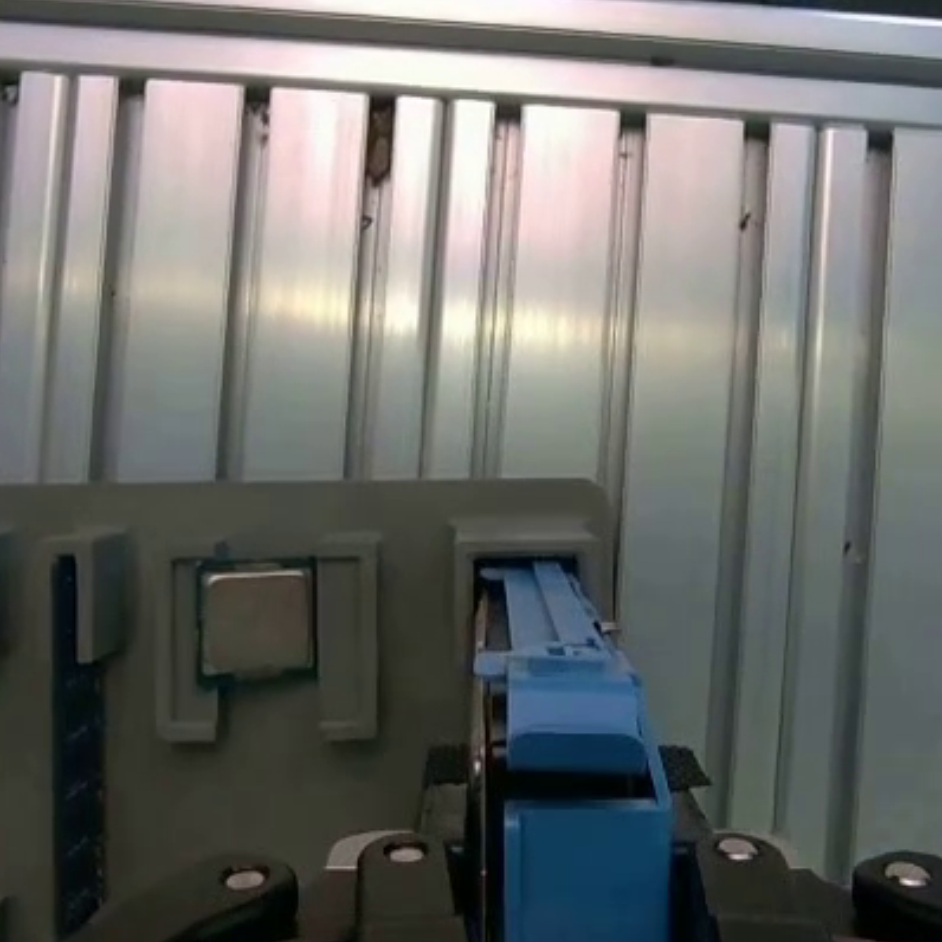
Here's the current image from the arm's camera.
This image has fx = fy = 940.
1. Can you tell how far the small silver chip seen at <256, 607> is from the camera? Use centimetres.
27.6
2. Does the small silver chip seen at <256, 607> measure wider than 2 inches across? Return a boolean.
False
